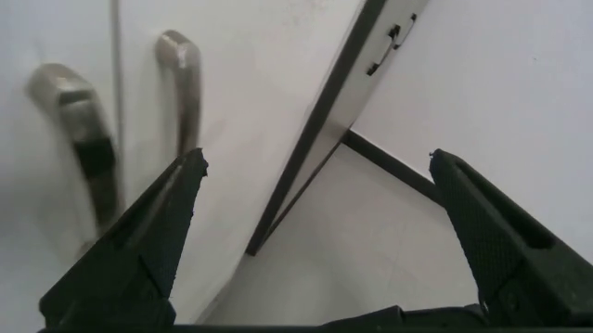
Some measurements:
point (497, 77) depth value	833 mm.
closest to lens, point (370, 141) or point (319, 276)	Point (319, 276).
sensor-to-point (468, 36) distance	816 mm.
